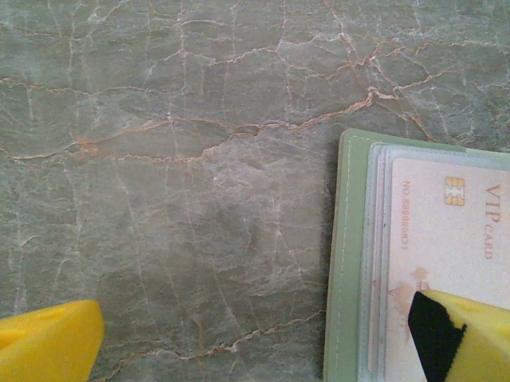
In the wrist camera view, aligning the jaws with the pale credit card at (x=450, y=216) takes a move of 78 mm right and 9 mm up.
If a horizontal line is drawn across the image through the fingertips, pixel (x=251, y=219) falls above it.
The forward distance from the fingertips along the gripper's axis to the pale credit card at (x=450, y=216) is 40 mm.
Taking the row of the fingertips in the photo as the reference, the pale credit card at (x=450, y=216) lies above it.
